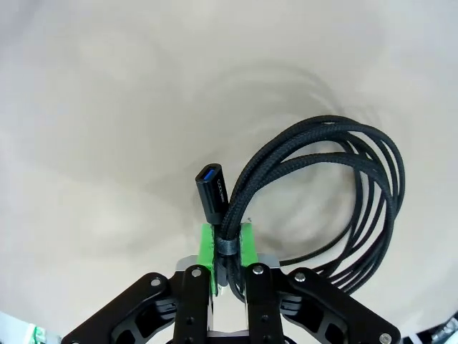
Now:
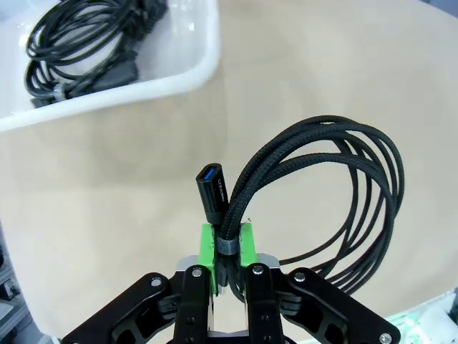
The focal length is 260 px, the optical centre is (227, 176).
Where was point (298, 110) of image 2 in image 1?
out of view
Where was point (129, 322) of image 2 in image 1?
on the gripper
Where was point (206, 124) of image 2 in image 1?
out of view
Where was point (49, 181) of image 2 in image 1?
out of view
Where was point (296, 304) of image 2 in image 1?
on the gripper
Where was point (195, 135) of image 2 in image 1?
out of view
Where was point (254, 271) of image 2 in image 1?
on the gripper
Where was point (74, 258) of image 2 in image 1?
out of view
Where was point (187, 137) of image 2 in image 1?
out of view
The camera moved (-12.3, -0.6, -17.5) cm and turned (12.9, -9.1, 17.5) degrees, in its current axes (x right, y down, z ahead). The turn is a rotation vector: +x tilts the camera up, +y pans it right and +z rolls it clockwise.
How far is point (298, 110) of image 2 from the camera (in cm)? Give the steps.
Match in image 1: out of view, so can't triangulate
Depth ~ 32.2 cm
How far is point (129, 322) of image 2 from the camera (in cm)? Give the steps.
Match in image 1: it moves with the camera, so can't triangulate
Depth ~ 8.2 cm
